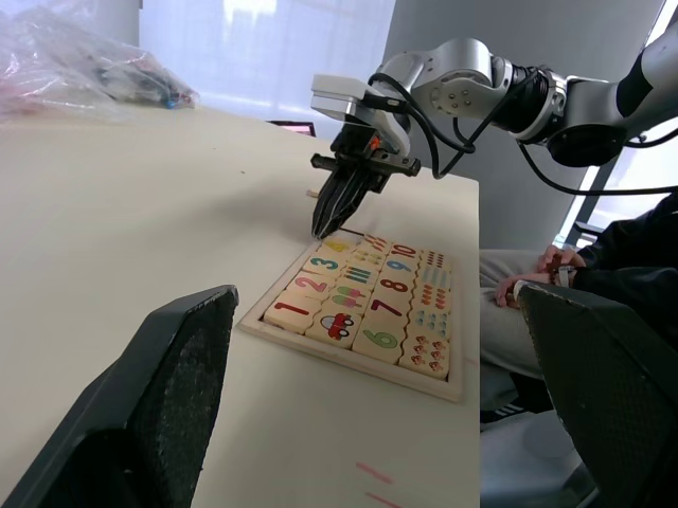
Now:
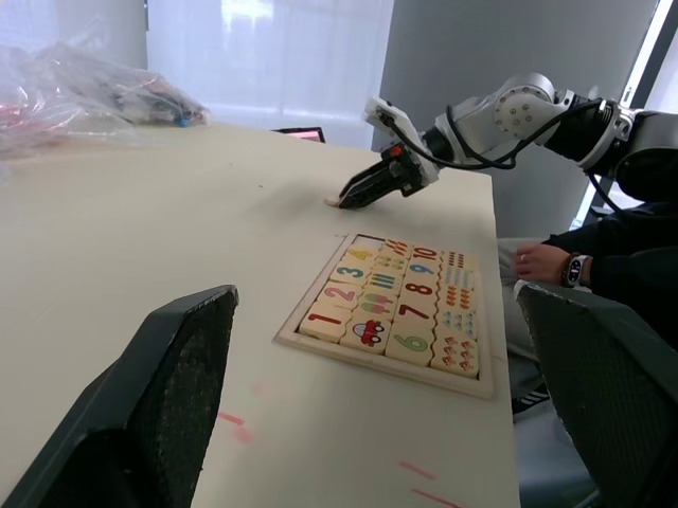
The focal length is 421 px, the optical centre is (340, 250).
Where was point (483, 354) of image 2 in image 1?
[455, 355]
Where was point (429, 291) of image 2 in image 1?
[404, 288]
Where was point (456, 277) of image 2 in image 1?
[433, 277]
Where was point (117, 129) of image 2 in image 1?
[96, 103]
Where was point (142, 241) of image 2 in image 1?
[108, 216]
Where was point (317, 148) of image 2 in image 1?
[305, 140]
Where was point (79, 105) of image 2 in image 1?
[58, 73]
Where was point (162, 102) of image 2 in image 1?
[149, 80]
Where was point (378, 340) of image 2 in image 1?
[346, 334]
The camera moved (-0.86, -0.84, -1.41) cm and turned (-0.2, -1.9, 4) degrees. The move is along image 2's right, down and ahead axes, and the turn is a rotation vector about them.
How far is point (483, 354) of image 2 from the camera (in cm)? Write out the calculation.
Same point in image 1: (455, 355)
Lens distortion: small
With the camera's turn undone = (455, 355) rotated by (0.2, 1.9, -4) degrees = (477, 346)
Disparity in y = 346 - 354 = -8 px, too small to triangulate
Estimated depth ≈ 27.3 cm
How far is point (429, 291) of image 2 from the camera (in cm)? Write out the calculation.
Same point in image 1: (404, 288)
Lens distortion: small
With the camera's turn undone = (404, 288) rotated by (0.2, 1.9, -4) degrees = (421, 282)
Disparity in y = 282 - 291 = -9 px, too small to triangulate
Estimated depth ≈ 33.4 cm
